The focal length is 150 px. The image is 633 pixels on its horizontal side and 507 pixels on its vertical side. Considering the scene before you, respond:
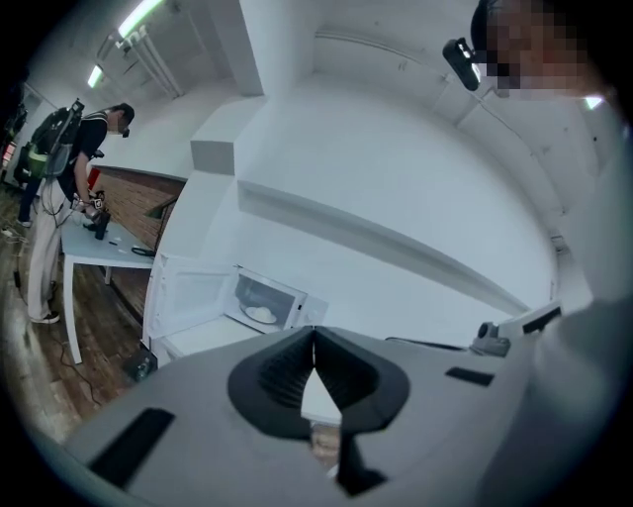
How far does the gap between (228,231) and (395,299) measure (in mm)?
1220

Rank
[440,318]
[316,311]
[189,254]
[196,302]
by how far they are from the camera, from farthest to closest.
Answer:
[440,318] > [189,254] > [316,311] > [196,302]

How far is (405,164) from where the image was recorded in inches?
33.55

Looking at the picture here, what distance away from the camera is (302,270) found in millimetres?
926

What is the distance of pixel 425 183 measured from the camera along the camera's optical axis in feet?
2.75

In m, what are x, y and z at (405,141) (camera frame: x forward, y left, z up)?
(0.882, -0.672, 0.857)

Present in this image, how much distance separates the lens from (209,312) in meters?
0.50

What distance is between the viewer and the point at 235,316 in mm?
605

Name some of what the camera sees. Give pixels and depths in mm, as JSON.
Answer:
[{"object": "plate", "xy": [253, 315], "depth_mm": 630}]

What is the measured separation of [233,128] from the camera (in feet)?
2.28

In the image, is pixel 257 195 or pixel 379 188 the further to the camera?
pixel 257 195

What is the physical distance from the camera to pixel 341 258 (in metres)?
0.94

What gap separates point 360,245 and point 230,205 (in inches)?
35.04

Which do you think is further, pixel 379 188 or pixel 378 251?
pixel 378 251

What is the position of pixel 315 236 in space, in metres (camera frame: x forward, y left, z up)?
(0.956, 0.012, 0.110)

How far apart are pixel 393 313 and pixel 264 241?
0.98 meters

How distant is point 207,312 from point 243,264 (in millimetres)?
461

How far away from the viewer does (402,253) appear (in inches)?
37.41
